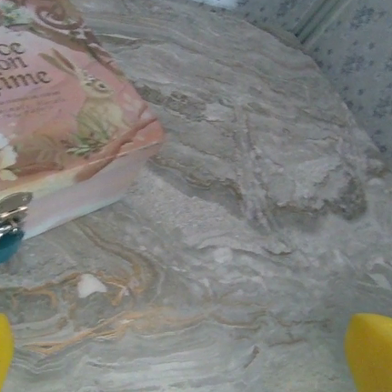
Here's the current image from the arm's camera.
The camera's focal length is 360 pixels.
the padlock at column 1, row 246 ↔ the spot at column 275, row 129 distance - 40.4 centimeters.
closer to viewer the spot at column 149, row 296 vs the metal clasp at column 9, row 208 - The metal clasp at column 9, row 208.
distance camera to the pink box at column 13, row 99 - 21.1 centimeters.
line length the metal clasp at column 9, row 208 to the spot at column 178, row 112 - 27.3 centimeters.
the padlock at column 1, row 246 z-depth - 20.9 centimeters.
